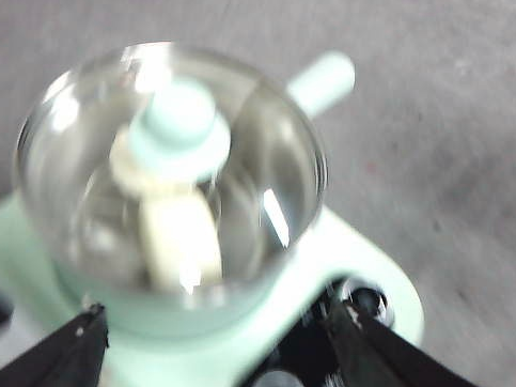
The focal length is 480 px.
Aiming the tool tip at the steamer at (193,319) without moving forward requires 0.013 m to the left and 0.064 m down.
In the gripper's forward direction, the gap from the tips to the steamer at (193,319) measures 0.086 m.
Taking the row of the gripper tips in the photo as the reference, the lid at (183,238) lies above it.
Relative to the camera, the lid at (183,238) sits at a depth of 0.254 m.
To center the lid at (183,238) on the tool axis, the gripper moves 0.020 m to the left and 0.035 m down.
